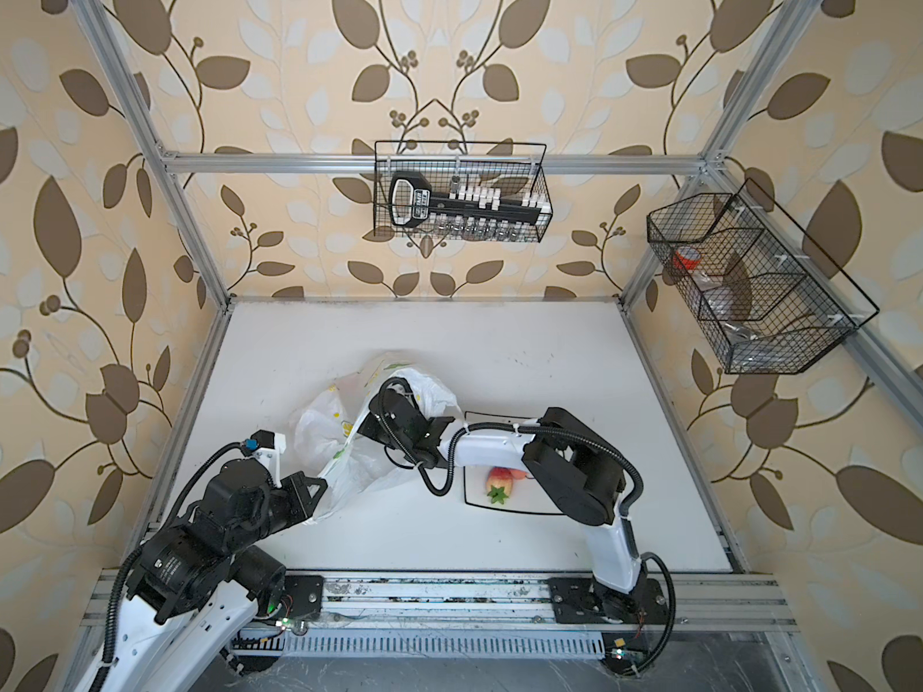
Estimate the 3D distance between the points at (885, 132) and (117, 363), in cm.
130.5
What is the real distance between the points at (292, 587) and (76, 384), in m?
0.515
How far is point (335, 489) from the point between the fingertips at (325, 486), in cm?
4.8
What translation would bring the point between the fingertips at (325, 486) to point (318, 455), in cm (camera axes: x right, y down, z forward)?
-3.0, -2.6, 9.3
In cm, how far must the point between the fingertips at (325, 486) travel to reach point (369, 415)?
13.7
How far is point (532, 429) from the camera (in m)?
0.558
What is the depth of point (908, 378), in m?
0.557
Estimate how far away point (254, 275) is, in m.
1.206
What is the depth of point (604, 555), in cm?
59.9
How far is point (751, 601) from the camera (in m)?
0.761
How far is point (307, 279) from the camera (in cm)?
121.7
